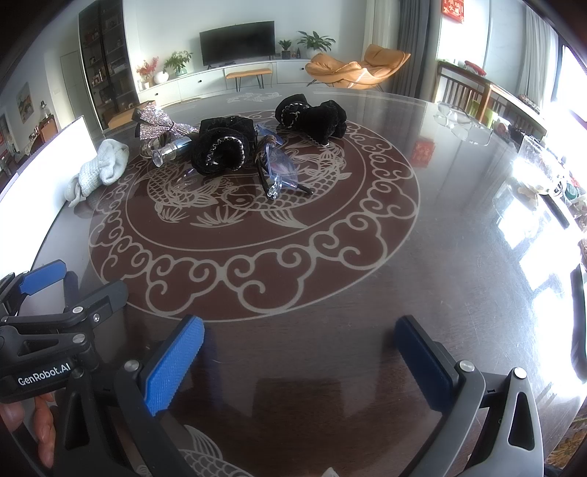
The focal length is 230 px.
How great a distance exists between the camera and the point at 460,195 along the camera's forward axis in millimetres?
190

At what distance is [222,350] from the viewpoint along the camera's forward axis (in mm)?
108

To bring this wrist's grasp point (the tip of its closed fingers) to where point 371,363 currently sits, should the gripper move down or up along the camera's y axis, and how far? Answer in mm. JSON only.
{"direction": "down", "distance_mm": 22}

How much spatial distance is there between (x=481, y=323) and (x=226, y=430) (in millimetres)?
168

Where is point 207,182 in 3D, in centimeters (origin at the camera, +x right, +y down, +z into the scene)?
(-8.4, -6.6, 19.6)

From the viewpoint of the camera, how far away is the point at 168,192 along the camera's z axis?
19.1cm

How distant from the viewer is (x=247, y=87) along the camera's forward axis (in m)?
2.094

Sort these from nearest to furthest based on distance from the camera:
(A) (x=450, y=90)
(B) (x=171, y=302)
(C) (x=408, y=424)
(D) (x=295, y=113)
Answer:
1. (C) (x=408, y=424)
2. (B) (x=171, y=302)
3. (D) (x=295, y=113)
4. (A) (x=450, y=90)

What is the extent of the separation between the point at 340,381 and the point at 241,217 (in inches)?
5.10

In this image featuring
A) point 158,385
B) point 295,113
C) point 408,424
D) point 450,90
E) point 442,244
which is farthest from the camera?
point 450,90

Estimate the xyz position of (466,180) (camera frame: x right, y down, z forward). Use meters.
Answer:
(0.208, -0.087, 0.211)

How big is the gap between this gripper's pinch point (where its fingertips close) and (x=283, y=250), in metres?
0.043

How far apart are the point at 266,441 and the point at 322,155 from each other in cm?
24.3

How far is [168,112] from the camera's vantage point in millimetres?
388

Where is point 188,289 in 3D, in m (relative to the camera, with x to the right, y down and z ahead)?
(-0.068, 0.024, 0.130)

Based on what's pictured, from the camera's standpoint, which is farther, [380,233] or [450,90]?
[450,90]

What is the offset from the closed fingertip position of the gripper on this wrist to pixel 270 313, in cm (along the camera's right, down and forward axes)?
(-1.5, -0.2, -0.8)

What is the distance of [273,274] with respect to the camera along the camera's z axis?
0.447 feet

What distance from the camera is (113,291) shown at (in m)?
0.107

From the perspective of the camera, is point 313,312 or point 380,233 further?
point 380,233

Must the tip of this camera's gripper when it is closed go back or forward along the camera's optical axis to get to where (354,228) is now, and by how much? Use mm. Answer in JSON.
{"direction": "forward", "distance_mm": 30}

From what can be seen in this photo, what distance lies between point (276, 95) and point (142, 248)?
41.0 cm

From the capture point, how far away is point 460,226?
6.39 inches

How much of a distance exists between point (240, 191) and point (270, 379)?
148mm

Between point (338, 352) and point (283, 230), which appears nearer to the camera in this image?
point (338, 352)

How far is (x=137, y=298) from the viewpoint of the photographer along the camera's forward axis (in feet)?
0.408

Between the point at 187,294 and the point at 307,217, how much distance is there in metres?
0.099
